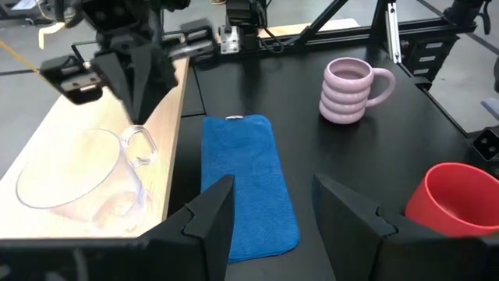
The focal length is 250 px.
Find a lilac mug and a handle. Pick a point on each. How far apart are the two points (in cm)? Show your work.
Lilac mug: at (348, 72), depth ≈ 48.3 cm
Handle: at (382, 72), depth ≈ 45.9 cm
Offset across the image ≈ 5.3 cm
Depth offset = 48.3 − 45.9 = 2.4 cm
Total distance = √(offset across the image² + depth offset²) = √(5.3² + 2.4²) = 5.8 cm
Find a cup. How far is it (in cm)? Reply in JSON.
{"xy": [86, 199], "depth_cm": 16.4}
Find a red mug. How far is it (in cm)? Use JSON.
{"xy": [453, 205], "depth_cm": 35.1}
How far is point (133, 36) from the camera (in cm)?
25.8
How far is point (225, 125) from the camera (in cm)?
52.5
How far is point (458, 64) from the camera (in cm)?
220.3
